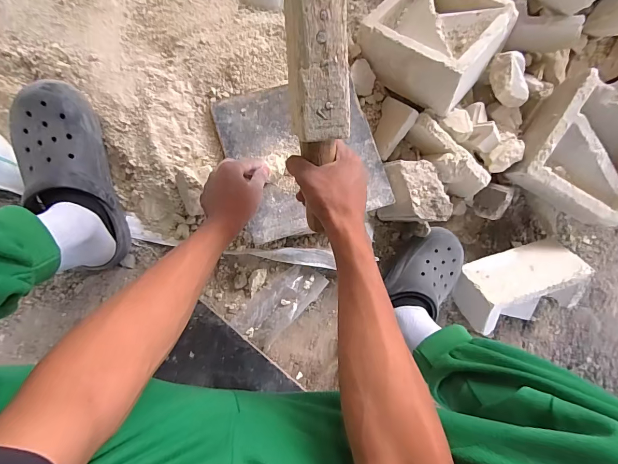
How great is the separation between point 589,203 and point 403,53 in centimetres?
41.2

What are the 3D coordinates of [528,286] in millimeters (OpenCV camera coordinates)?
(375, 93, 608)

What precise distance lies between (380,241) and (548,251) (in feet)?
1.032

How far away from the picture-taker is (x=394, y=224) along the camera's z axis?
27.24 inches

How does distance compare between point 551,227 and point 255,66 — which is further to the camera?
point 551,227

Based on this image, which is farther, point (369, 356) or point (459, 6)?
point (459, 6)

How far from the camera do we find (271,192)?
0.571m

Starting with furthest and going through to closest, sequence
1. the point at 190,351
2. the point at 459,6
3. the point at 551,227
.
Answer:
1. the point at 551,227
2. the point at 459,6
3. the point at 190,351

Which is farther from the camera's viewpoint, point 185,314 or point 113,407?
point 185,314

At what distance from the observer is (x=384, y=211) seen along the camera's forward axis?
2.106ft

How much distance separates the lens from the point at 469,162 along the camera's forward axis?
623 mm

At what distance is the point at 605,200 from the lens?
63.0 cm

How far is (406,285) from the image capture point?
0.603m

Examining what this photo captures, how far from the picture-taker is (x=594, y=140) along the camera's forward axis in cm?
60.5

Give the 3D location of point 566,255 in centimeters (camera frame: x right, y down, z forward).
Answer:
(47.3, 4.3, 65.4)

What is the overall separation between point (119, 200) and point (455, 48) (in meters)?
0.619

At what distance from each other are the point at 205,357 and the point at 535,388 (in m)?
0.393

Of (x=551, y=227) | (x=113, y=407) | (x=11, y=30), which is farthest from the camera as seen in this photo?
(x=551, y=227)

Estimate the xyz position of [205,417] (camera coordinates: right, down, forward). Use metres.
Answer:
(-0.101, 0.181, 0.343)

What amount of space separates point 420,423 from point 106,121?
57.4 centimetres

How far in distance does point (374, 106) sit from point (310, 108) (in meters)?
0.364

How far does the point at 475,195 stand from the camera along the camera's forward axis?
0.694 m

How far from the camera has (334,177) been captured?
38.0 centimetres
